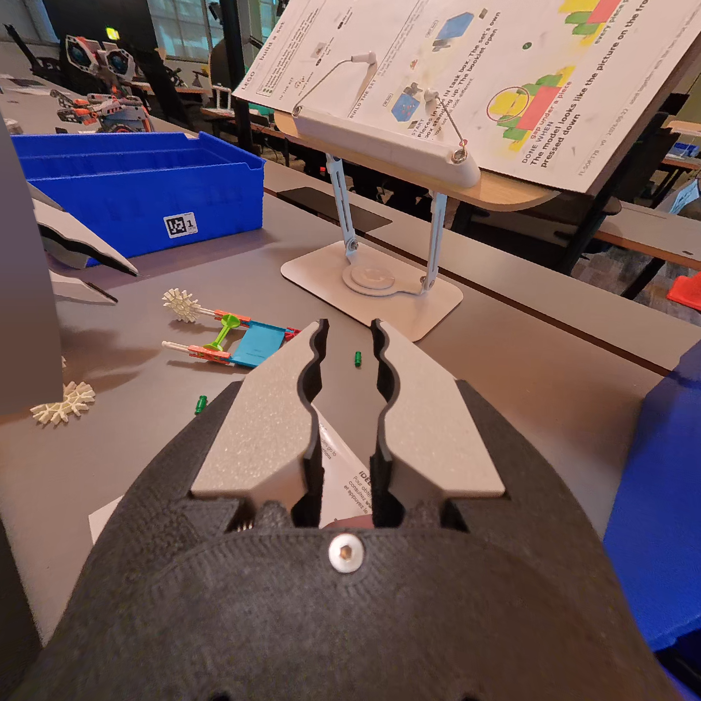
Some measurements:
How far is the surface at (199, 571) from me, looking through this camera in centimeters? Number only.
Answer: 4.7
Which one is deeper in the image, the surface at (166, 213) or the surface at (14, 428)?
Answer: surface at (166, 213)
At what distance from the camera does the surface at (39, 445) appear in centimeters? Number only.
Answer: 21.0
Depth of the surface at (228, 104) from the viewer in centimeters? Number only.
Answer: 265.1
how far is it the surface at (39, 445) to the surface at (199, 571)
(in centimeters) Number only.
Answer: 25.9
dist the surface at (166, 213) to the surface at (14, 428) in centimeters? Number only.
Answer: 30.0
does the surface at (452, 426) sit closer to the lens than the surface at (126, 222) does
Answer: Yes.
